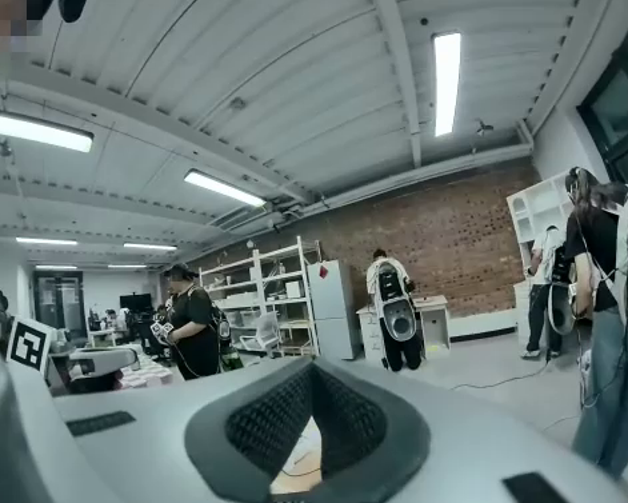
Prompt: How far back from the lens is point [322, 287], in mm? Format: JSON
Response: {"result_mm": 2947}

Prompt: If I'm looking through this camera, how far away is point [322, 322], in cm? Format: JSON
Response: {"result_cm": 290.5}

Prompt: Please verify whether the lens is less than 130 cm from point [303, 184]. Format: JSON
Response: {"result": false}

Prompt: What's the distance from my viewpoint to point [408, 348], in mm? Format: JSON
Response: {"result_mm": 2080}

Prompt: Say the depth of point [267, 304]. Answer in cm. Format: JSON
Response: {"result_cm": 342.4}

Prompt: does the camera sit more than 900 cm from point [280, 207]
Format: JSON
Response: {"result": false}

